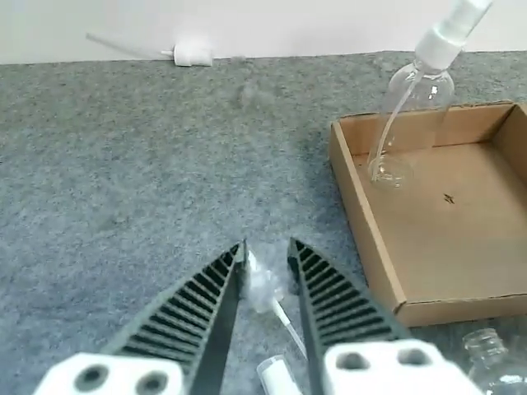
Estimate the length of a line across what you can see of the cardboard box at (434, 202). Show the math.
Real size ~ 13.7 cm
Opposite edges: (426, 111), (445, 322)
Size in pixels = sqrt((445 - 426)**2 + (322 - 111)**2) = 212 px
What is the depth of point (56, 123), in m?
0.358
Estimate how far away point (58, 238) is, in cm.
27.8
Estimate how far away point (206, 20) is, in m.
0.392
